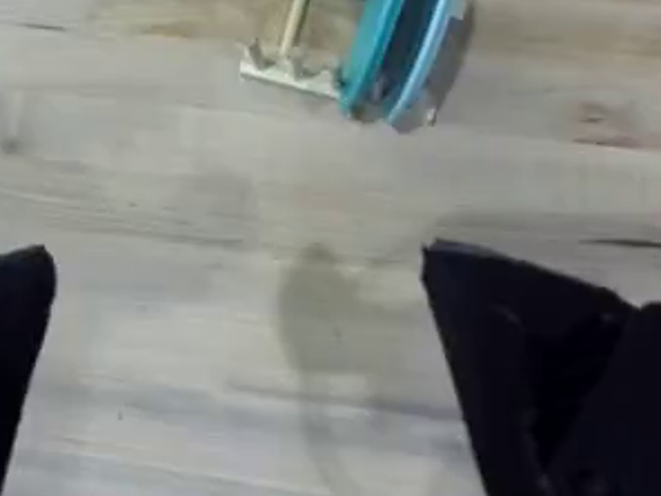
Please verify whether the lens is less than 1 m from the surface at column 610, row 85. Write 1 for yes and 0 for no.
=> 1
From the surface at column 501, row 47, how far is the surface at column 610, row 85?
=> 0.070 m
Camera-to-surface at column 61, row 472 range?
=> 0.526 m
Compute the depth of the surface at column 54, row 7 in camera coordinates.
=> 0.532 m
From where this photo was taken, how far away is the surface at column 624, row 41?
=> 0.524 m
What's the depth of the surface at column 501, row 47 in this frame?
=> 0.525 m
